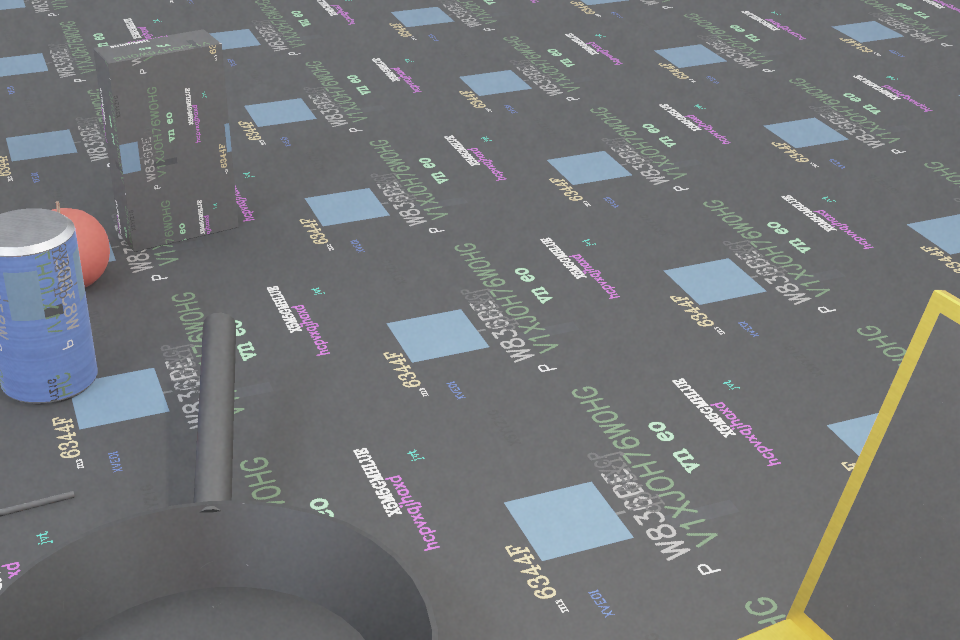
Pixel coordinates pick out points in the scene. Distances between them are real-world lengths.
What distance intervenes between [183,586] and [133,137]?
17.70 inches

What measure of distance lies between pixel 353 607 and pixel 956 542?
1.048 ft

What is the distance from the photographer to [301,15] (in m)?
1.70

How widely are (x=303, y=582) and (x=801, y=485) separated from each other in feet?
1.06

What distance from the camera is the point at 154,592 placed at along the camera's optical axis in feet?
2.61

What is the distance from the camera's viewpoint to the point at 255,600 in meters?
0.79

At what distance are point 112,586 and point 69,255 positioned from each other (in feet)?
0.82

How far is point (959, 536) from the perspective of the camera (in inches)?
26.92

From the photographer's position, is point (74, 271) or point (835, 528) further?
point (74, 271)

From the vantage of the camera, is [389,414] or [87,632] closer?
[87,632]

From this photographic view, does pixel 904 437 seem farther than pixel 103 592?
No

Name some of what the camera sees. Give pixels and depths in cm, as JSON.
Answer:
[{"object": "can", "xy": [43, 309], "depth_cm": 93.1}]

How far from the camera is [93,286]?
1116 mm

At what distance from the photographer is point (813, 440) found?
93.7 centimetres

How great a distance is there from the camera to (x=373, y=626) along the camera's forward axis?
30.06 inches

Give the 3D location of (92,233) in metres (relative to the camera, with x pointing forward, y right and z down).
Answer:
(1.084, -0.298, -0.067)

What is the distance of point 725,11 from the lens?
5.635 feet

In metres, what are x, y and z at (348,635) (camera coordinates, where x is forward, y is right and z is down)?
(0.770, -0.072, 0.172)
